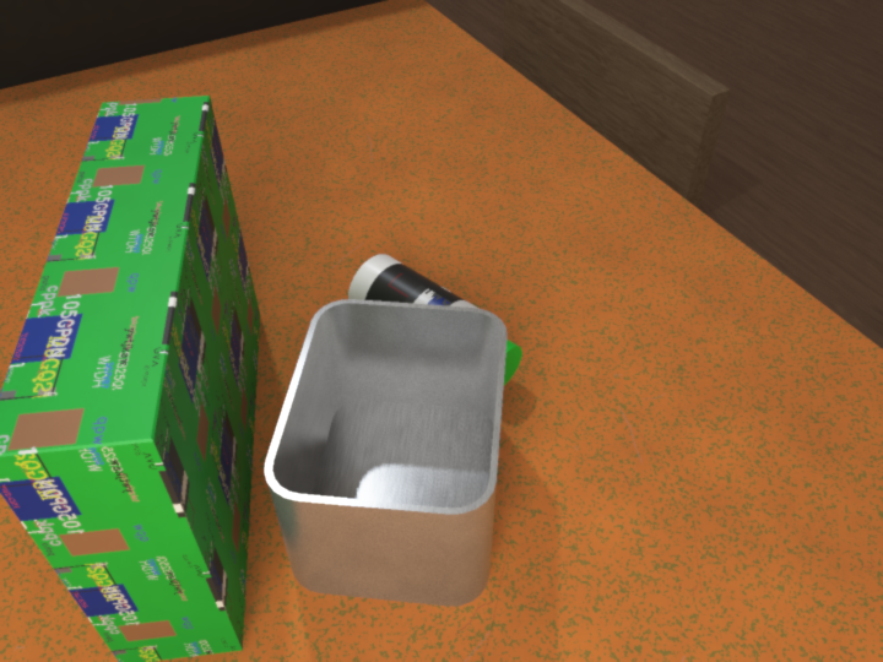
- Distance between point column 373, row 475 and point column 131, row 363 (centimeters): 19.3
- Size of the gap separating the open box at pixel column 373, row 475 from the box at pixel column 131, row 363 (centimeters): 2.3
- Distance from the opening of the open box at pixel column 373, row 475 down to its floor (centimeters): 8.3
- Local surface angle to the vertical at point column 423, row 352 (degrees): 0
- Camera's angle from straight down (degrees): 45
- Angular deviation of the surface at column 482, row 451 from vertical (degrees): 90
